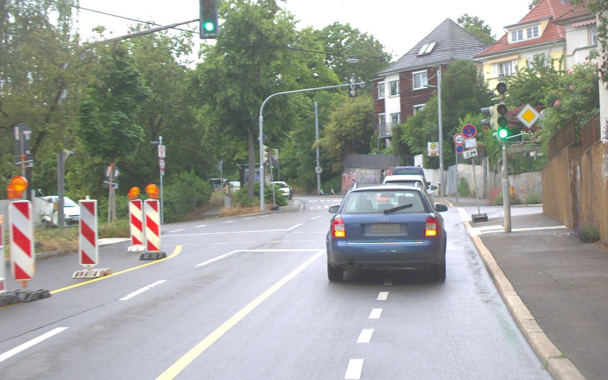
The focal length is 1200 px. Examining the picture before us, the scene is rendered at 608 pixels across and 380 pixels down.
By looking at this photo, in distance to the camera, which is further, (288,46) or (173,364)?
(288,46)

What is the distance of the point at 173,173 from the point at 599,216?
34.4m

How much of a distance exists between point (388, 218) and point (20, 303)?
5.03 meters

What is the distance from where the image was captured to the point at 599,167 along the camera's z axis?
2432 cm

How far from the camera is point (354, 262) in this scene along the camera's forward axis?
16.3 metres

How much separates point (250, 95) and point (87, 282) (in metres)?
41.7

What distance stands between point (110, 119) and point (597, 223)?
663 inches

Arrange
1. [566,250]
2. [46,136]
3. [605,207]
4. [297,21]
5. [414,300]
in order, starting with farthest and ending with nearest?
[297,21] → [46,136] → [605,207] → [566,250] → [414,300]

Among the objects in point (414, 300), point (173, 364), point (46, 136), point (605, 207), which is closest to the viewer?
point (173, 364)

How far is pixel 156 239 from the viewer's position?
27429 millimetres

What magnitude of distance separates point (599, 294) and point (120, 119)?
22497mm

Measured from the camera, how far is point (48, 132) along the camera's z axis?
89.7 feet

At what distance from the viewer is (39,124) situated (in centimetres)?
2735

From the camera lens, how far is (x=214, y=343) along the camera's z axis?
11288 millimetres

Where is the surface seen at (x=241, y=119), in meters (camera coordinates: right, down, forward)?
(-3.23, -3.64, 62.54)

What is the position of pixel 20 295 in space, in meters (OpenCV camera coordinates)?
(-3.64, 1.35, 15.38)

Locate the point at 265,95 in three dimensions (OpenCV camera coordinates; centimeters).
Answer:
(-190, -470, 5982)

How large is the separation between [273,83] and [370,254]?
145 ft

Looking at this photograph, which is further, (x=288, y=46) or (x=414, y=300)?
(x=288, y=46)

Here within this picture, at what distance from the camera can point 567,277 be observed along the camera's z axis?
16.6m

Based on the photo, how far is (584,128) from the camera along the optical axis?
1099 inches

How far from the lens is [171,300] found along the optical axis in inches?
602

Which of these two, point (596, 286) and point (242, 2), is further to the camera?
point (242, 2)
